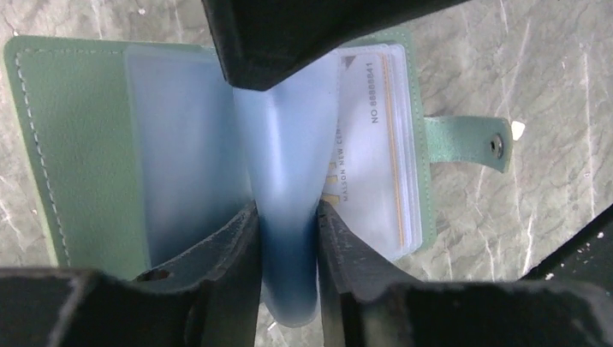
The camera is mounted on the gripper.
How far is the point at column 120, row 188 located from the point at column 104, row 84?
Options: 1.0 cm | 2.1 cm | 3.1 cm | 1.5 cm
3.1 cm
How far is the point at column 104, row 84 from where the picture was taken?
Options: 3.0 cm | 1.6 cm | 5.6 cm | 10.4 cm
10.4 cm
Guess how far the point at column 27, row 124 is from the lens.
Options: 41.0 cm | 86.1 cm | 9.3 cm | 19.5 cm
9.3 cm
Where along the depth axis is the point at column 231, row 15, counting from the camera?
Options: 2.8 cm | 12.7 cm | 6.0 cm
6.0 cm
Depth reading at the point at column 373, row 262?
Options: 5.8 cm | 17.8 cm | 8.5 cm | 12.3 cm
8.5 cm
Quick one: depth of the point at column 82, row 229?
Options: 10.7 cm | 5.3 cm | 2.6 cm
10.7 cm
